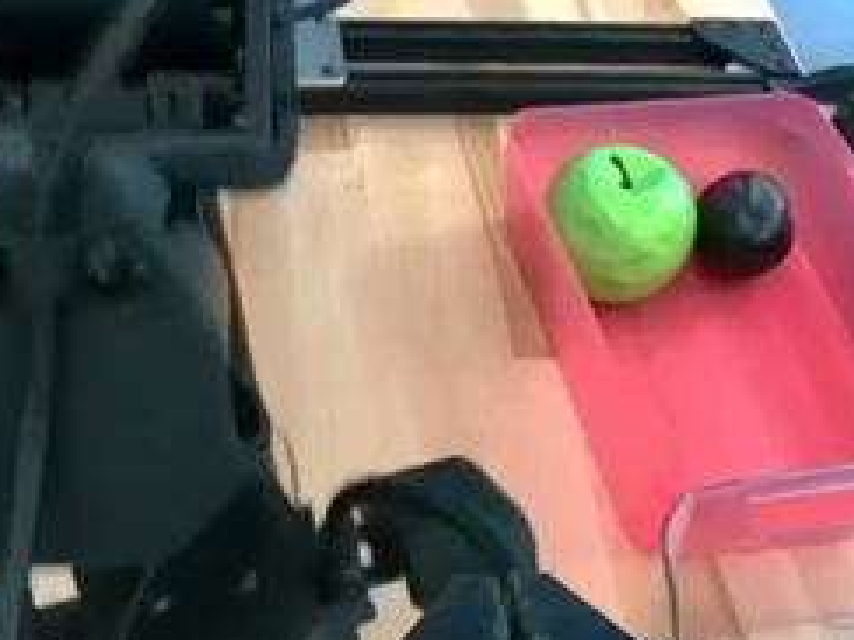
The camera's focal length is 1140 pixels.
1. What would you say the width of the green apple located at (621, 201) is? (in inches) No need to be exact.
3
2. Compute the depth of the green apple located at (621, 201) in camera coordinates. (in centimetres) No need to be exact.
57
